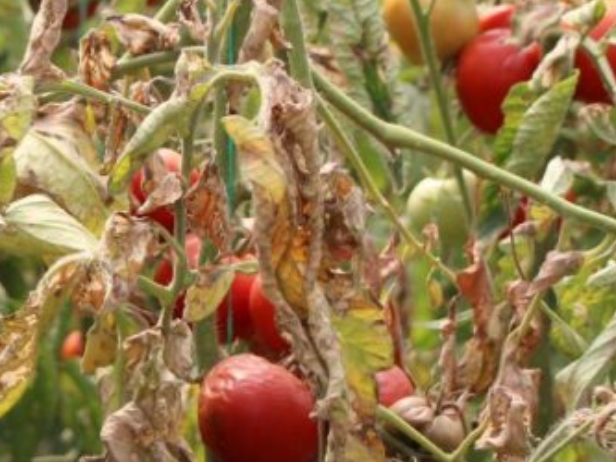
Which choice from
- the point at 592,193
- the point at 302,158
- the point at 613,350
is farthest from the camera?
the point at 592,193

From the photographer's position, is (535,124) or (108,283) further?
(535,124)

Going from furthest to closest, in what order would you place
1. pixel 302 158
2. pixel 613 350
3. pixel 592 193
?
pixel 592 193
pixel 613 350
pixel 302 158

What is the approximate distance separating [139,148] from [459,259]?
2.13 feet

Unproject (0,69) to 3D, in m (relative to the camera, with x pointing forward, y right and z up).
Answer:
(2.19, -0.35, 0.18)

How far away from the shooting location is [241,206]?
4.19 ft

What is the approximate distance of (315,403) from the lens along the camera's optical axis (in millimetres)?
1031

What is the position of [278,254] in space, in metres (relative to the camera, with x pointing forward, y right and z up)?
(0.93, -0.01, -0.01)

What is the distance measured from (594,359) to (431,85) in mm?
411

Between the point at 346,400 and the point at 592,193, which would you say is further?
the point at 592,193

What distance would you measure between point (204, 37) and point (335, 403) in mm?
222

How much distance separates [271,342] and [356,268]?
183 mm

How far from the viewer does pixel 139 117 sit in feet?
3.40

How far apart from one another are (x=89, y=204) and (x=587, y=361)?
0.34 m

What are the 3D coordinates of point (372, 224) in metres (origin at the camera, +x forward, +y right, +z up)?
(1.70, 0.06, 0.01)

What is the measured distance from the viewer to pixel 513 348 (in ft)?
3.74

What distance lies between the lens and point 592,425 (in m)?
1.02

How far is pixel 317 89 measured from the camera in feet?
3.77

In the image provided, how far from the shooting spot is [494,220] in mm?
1499

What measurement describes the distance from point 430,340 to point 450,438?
72 centimetres

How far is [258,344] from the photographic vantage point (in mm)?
1175

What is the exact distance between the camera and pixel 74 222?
0.98 metres

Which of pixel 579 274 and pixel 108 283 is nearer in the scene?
pixel 108 283
